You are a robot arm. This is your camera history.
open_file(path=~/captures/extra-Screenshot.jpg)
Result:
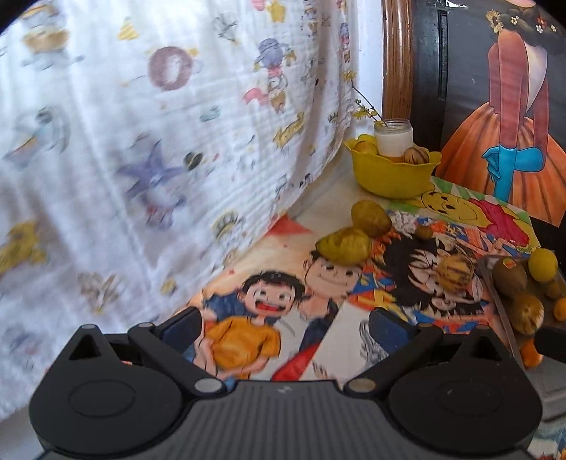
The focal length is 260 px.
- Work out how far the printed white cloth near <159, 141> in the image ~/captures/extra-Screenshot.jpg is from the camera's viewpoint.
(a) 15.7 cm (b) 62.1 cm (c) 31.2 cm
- (a) 15.7 cm
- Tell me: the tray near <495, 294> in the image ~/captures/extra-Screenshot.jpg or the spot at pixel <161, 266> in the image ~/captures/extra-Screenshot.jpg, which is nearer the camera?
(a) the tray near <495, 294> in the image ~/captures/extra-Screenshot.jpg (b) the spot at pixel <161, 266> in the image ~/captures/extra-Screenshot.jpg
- (b) the spot at pixel <161, 266> in the image ~/captures/extra-Screenshot.jpg
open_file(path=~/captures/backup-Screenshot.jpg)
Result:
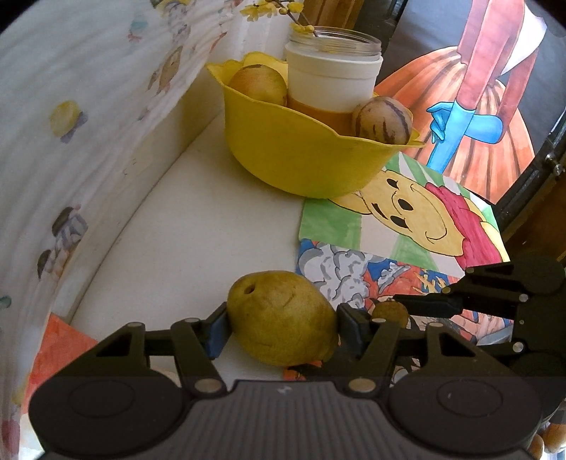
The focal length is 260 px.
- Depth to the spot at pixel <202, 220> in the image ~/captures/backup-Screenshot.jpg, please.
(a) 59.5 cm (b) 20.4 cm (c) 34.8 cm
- (b) 20.4 cm
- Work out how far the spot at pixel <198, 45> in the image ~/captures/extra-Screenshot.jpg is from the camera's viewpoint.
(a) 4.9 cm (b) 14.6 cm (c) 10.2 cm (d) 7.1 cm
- (b) 14.6 cm
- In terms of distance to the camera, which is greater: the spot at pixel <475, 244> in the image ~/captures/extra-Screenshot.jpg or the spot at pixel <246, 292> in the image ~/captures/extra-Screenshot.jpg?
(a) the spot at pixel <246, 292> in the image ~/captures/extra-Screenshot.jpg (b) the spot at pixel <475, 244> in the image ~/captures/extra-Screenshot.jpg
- (b) the spot at pixel <475, 244> in the image ~/captures/extra-Screenshot.jpg
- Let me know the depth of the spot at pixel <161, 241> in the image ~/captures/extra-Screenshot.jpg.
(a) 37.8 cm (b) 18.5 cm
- (b) 18.5 cm
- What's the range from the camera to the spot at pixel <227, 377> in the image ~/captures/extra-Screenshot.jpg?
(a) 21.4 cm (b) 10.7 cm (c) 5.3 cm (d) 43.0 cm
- (a) 21.4 cm
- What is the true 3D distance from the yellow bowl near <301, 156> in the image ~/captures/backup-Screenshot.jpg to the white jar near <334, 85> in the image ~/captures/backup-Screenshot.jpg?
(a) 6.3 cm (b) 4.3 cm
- (a) 6.3 cm
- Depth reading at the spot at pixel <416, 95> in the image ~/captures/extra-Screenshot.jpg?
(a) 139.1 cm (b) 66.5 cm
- (b) 66.5 cm
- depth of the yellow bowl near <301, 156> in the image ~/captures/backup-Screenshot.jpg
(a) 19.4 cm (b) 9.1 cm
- (a) 19.4 cm
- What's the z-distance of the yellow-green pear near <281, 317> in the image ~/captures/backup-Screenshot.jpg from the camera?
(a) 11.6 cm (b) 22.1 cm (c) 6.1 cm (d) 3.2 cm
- (a) 11.6 cm
